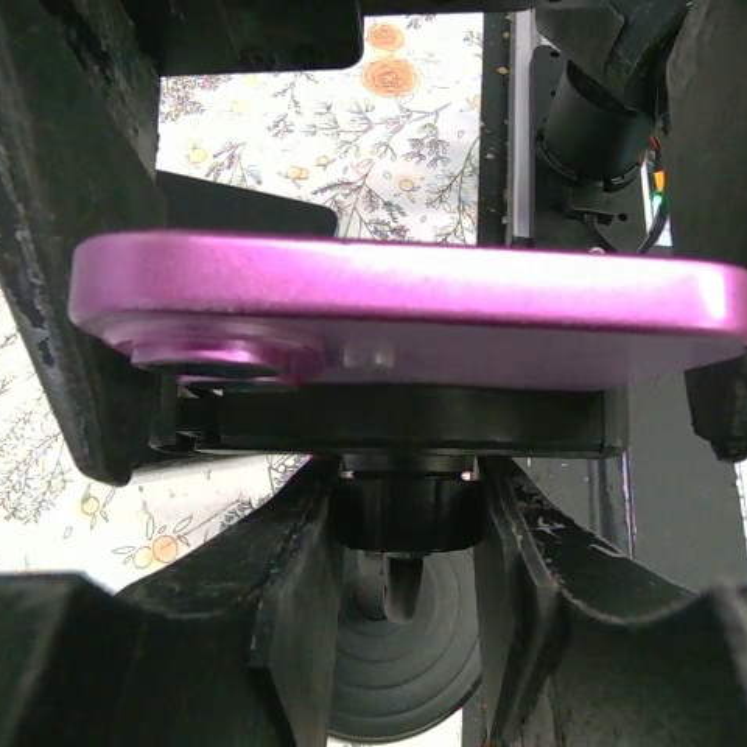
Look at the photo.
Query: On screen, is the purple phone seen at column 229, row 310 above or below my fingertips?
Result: Above.
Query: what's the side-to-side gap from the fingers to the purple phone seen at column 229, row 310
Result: Left: 15 millimeters.
